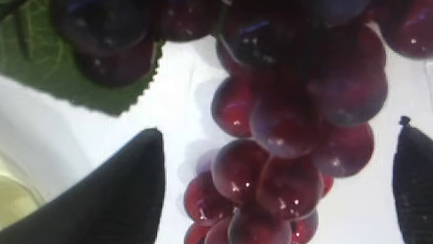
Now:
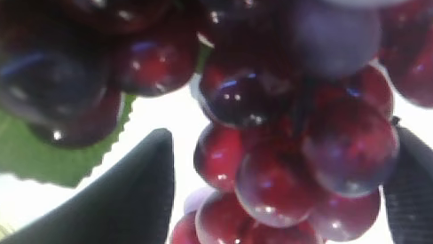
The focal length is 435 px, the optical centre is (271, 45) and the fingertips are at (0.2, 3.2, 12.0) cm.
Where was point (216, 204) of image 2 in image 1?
[229, 152]
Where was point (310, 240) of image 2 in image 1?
[312, 178]
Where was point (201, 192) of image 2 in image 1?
[212, 151]
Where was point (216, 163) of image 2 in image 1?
[231, 112]
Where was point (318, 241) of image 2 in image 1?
[319, 182]
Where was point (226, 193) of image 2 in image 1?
[239, 140]
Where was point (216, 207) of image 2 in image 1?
[229, 154]
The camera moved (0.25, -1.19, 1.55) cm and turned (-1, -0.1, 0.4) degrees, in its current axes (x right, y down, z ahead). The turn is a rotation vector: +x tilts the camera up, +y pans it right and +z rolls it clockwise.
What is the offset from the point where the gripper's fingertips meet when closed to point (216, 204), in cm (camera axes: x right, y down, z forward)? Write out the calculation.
Same point in image 1: (229, 152)
Lens distortion: small
Corrected for the turn = (229, 152) rotated by (1, 0.1, -0.4) degrees = (231, 144)
Parallax in y = 144 - 204 = -60 px
Pixels from centre = 144 - 45 = 99 px
Depth = (focal length * move down - pixels from centre * move ahead) / parallax = (435 * (-1.19) - 99 * 1.55) / (-60) = (-517.65 - 153.45) / (-60) = -671.1 / (-60) = 11.2 cm
Right of the camera = (x - centre x) * depth / focal length = (216 - 271) * 11.2 / 435 = -1.4 cm
Down from the camera = (y - centre y) * depth / focal length = (204 - 45) * 11.2 / 435 = 4.1 cm
From the fingertips = (right, down, depth) - fingertips = (-1.4, 4.1, 11.2) - (0.2, 3.2, 12.0) = (-1.6, 0.9, -0.8) cm
Between the fingers? yes
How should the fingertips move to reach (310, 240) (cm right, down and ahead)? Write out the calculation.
Same point in image 1: (312, 178)
Lens distortion: small
Corrected for the turn = (312, 178) rotated by (1, 0.1, -0.4) degrees = (313, 169)
Parallax in y = 169 - 240 = -71 px
Pixels from centre = 169 - 45 = 124 px
Depth = (focal length * move down - pixels from centre * move ahead) / parallax = (435 * (-1.19) - 124 * 1.55) / (-71) = (-517.65 - 192.2) / (-71) = -709.85 / (-71) = 10.0 cm
Right of the camera = (x - centre x) * depth / focal length = (310 - 271) * 10.0 / 435 = 0.9 cm
Down from the camera = (y - centre y) * depth / focal length = (240 - 45) * 10.0 / 435 = 4.5 cm
From the fingertips = (right, down, depth) - fingertips = (0.9, 4.5, 10.0) - (0.2, 3.2, 12.0) = (0.7, 1.3, -2.0) cm
Between the fingers? yes
